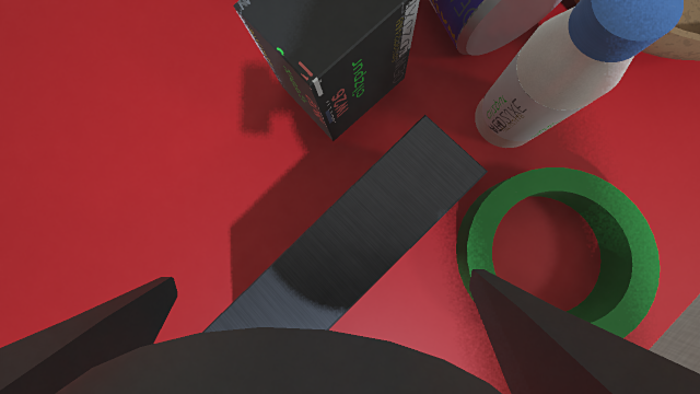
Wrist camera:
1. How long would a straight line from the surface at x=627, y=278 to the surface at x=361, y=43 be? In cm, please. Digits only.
19.3
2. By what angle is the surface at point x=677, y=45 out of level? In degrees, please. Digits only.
85
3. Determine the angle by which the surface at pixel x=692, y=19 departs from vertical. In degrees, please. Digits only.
90
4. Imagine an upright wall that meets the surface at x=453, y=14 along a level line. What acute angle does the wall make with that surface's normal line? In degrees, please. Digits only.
84
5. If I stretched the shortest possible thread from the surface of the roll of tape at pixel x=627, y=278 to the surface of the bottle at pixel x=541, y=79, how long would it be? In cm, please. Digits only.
2.0
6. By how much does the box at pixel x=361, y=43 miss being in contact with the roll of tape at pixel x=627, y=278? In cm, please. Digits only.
9.6
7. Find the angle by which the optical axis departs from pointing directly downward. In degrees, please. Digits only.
9
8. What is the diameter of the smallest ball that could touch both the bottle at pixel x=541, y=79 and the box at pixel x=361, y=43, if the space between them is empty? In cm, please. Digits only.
5.5
